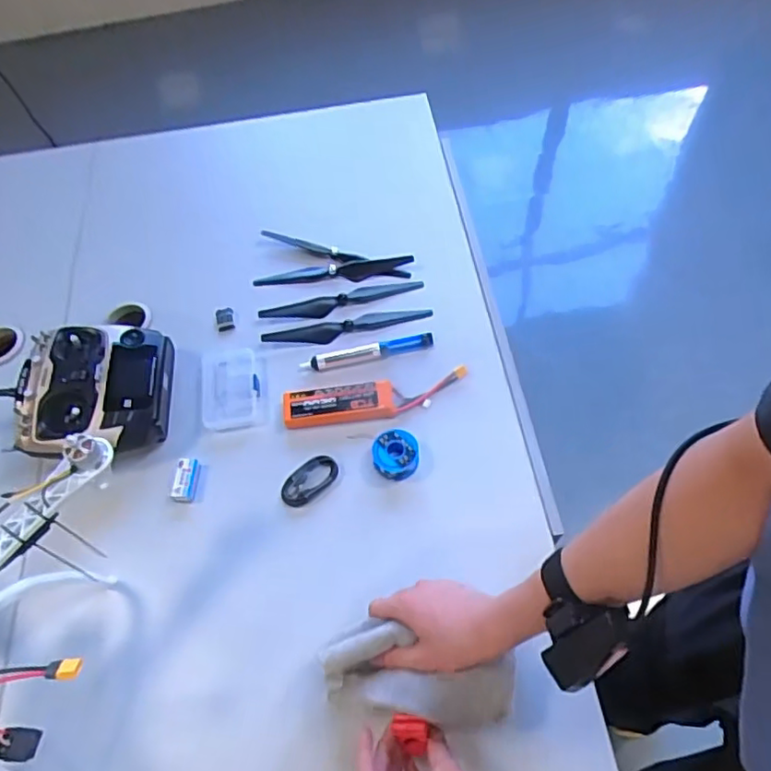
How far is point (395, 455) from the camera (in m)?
0.69
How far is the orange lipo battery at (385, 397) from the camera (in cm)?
74.7
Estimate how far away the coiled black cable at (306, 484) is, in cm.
71.0
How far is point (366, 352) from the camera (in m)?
0.79
